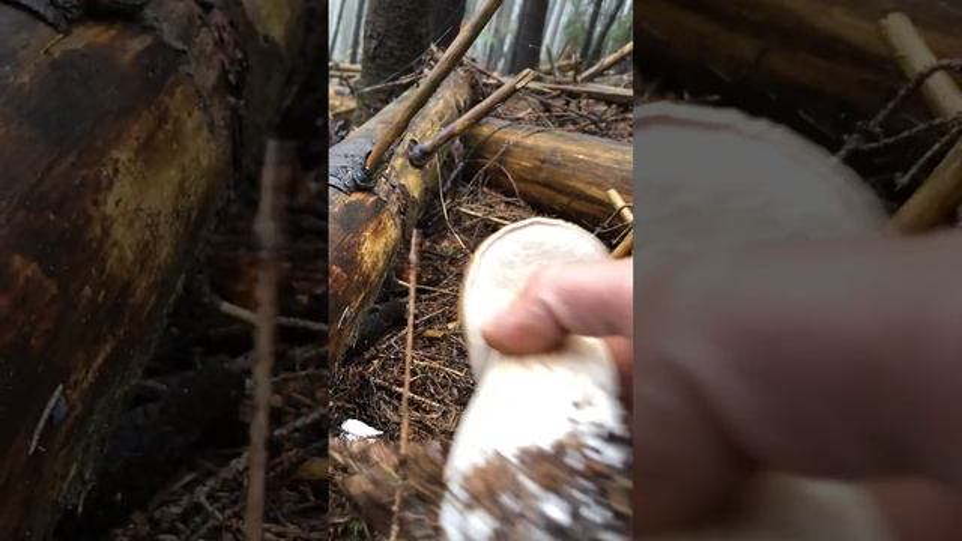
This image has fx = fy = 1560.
Seen from the camera, the fallen log at (379, 208) lies at a depth of 3.5 m.
Straight-line distance, the fallen log at (379, 208) to the thin stick at (466, 119): 0.3 m.
The camera sees the thin stick at (466, 119) at a depth of 3.4 m.
Looking through the camera, point (393, 317) is about 3.4 m away.
